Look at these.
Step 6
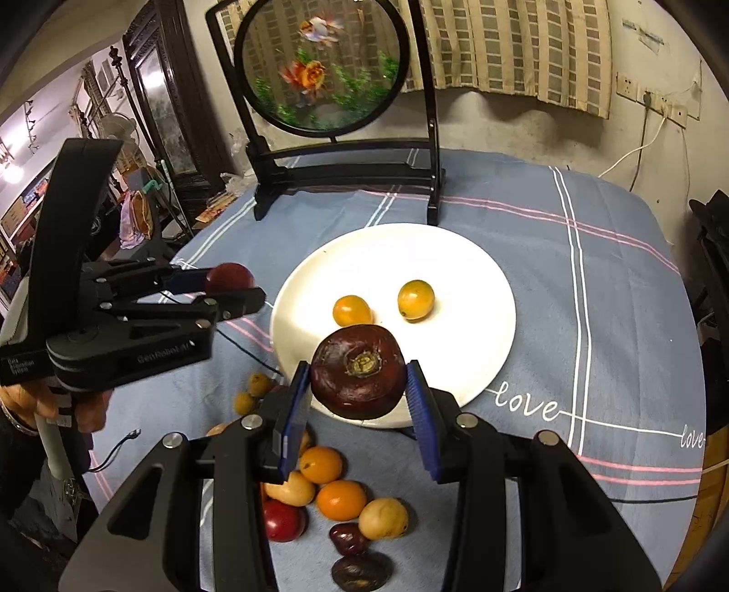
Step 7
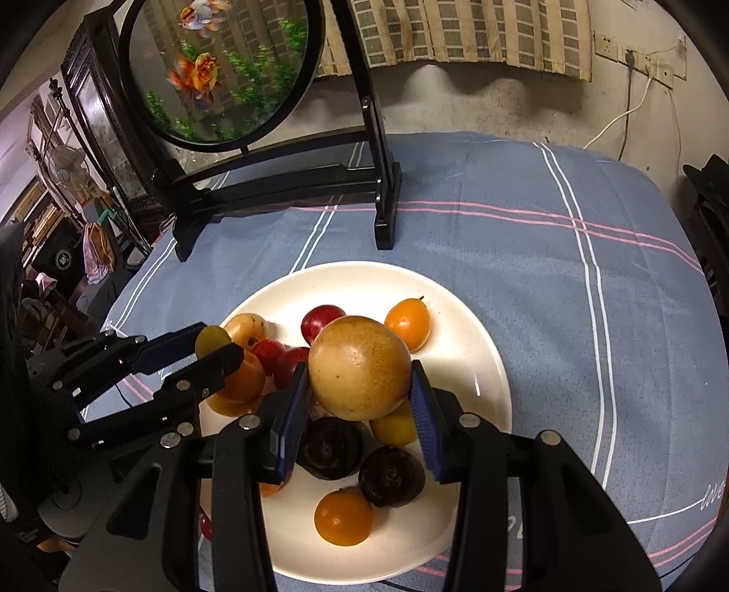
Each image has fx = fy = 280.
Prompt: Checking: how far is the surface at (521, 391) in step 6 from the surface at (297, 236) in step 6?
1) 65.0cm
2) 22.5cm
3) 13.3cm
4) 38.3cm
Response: 4

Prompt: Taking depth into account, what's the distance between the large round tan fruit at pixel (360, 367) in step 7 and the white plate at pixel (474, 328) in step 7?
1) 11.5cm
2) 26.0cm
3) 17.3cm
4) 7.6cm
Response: 1

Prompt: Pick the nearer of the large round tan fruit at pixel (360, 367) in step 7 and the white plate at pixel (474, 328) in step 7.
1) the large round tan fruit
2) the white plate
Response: 1

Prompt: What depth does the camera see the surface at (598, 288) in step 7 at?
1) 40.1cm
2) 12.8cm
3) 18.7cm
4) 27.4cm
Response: 3

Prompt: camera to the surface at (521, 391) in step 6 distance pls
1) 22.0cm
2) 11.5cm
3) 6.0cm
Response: 1

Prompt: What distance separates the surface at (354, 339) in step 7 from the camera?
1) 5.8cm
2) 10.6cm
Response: 2

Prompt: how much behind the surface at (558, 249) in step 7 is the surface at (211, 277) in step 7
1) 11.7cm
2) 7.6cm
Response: 1

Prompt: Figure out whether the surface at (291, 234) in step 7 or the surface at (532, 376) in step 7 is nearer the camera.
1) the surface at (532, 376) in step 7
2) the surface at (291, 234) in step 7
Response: 1

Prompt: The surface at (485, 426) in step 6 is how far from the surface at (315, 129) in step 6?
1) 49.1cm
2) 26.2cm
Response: 1

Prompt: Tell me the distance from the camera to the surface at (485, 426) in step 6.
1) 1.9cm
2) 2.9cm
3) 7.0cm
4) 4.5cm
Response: 3

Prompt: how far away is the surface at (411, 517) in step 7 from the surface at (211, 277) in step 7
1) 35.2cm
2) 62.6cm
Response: 1

